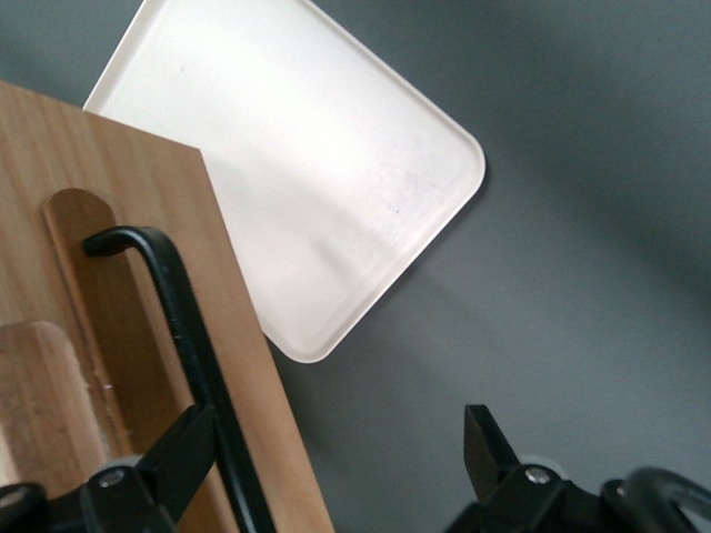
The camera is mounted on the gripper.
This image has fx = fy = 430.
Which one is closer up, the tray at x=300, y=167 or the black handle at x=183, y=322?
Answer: The black handle is the nearer one.
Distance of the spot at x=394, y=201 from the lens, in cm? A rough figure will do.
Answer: The depth is 39 cm.
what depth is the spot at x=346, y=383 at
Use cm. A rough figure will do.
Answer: The spot at x=346, y=383 sits about 43 cm away.
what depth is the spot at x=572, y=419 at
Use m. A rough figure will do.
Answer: Roughly 0.37 m from the viewpoint.
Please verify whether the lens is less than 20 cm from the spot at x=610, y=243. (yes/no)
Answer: no
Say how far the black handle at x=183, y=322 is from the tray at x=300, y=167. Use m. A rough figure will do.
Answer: 0.28 m
